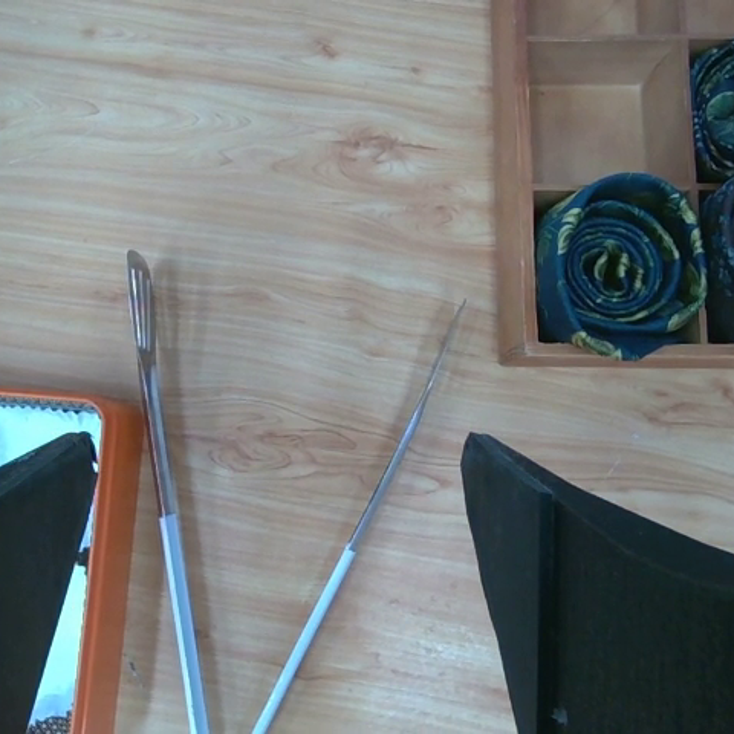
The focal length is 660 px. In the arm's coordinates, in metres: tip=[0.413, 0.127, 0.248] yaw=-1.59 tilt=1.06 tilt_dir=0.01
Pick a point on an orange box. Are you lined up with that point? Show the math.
Orange box: pixel (123, 520)
Spot straight below the gripper: (307, 473)
Error right in the image ≈ -0.097 m
Error up in the image ≈ -0.026 m
Image right, in the arm's axes = (cos(yaw), sin(yaw)) = (cos(-1.59), sin(-1.59)) = (-0.019, -1.000)
Image up, in the arm's axes = (-sin(yaw), cos(yaw)) = (1.000, -0.019)
Move = error right * image right + error up * image up = -0.097 * (-0.019, -1.000) + (-0.026) * (1.000, -0.019) = (-0.024, 0.097) m
Goal = tip + move = (0.413, 0.127) + (-0.024, 0.097) = (0.389, 0.224) m
Length of the move = sqrt((-0.024)^2 + 0.097^2) = 0.100 m
Lined up (within 0.02 m)? 0.100 >= 0.02, so no
